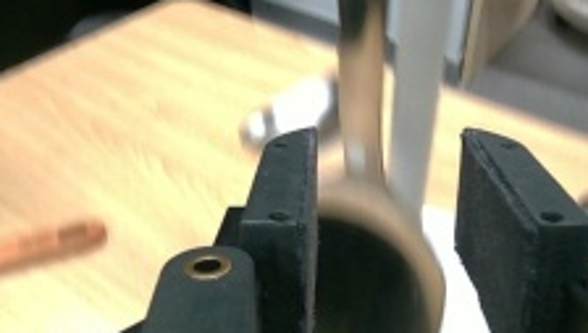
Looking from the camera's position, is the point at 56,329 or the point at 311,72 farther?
the point at 311,72

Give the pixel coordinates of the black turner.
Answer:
[376, 297]

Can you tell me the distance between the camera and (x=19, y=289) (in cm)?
38.5

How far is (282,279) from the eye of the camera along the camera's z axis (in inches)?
3.12

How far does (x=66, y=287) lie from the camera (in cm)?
38.6

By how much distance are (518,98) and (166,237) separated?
1360mm

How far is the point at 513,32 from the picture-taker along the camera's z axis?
70.37 inches

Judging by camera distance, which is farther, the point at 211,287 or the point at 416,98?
the point at 416,98

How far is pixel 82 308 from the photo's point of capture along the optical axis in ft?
1.22

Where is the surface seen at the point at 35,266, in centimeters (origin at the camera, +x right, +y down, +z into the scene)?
(-17.2, 6.6, 40.0)

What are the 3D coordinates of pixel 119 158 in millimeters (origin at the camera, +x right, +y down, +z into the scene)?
(-142, -7, 483)

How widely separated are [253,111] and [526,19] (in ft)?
5.37

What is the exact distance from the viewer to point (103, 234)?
0.41 metres

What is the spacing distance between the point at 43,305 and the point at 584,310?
36.7 cm

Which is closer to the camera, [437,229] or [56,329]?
[56,329]

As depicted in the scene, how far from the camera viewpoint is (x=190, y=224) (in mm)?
424

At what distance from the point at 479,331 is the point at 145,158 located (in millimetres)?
294

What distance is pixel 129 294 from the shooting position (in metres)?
0.38
